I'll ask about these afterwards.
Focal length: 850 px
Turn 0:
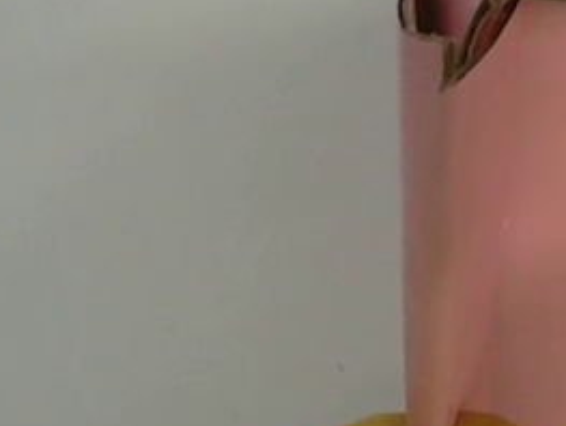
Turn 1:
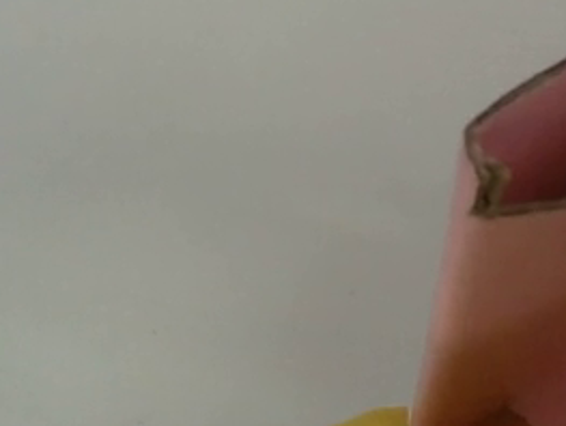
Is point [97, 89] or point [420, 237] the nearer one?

Point [420, 237]

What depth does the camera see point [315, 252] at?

About 272 mm

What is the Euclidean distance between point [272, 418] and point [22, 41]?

About 179 mm

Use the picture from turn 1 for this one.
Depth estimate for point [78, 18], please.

About 336 mm

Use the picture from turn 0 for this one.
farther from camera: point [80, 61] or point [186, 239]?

Point [80, 61]

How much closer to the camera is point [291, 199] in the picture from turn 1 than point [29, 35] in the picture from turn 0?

147 mm

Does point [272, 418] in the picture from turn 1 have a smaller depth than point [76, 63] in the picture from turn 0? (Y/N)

Y

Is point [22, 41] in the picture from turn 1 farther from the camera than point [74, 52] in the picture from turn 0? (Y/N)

N

